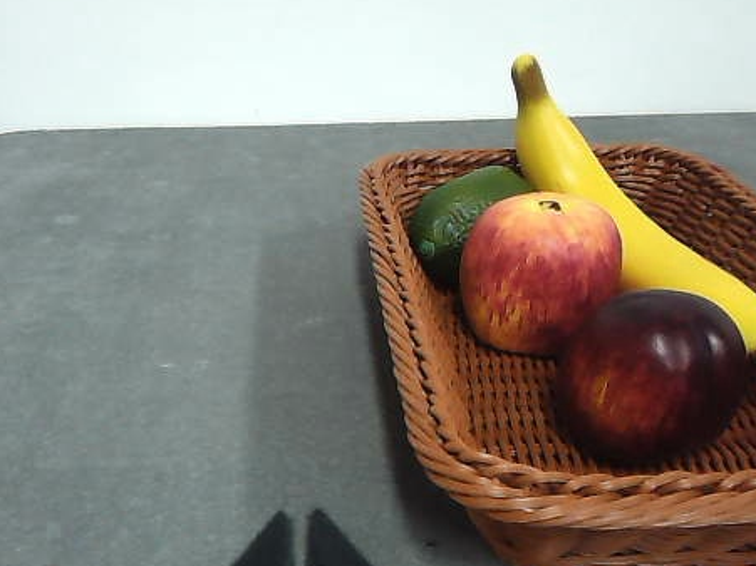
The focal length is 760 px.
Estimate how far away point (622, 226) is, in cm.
37.0
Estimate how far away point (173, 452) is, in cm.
31.5
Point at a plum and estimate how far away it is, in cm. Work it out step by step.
Location: (652, 375)
Edge pixels: (581, 446), (719, 308)
Size in the image = √((719 - 581)² + (446 - 308)²) = 195 px
Physical size ≈ 6.8 cm
Distance from the camera = focal length · physical size / size in the image = 760 · 6.8 / 195 = 26.5 cm
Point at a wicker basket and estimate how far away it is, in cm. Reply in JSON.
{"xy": [456, 434], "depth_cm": 22.9}
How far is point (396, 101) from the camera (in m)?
0.695
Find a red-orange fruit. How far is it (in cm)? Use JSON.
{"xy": [538, 272], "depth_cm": 31.9}
